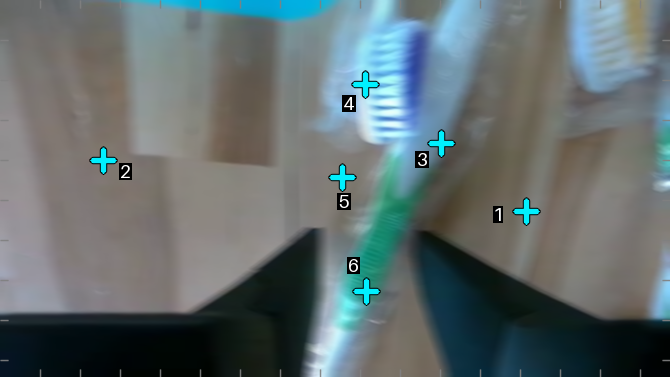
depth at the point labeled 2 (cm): 10.7
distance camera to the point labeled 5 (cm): 10.8
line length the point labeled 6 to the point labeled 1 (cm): 5.9
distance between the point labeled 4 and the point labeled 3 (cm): 2.9
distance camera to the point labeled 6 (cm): 11.1
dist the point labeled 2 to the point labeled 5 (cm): 7.7
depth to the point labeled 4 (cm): 9.4
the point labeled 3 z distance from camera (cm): 10.1
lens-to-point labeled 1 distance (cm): 11.1
